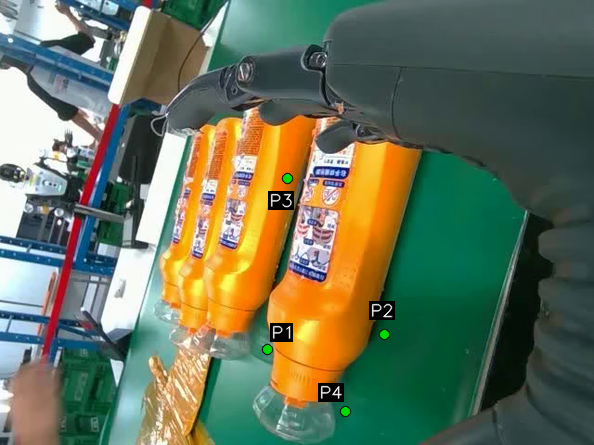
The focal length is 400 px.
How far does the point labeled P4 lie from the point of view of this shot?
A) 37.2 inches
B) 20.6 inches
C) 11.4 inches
C
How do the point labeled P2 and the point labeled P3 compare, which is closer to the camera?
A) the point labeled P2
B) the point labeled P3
A
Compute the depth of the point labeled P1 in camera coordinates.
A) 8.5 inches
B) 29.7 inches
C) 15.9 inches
C
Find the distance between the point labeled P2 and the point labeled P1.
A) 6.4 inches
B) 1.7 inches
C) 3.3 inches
A
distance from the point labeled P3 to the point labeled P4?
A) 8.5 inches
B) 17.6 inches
A
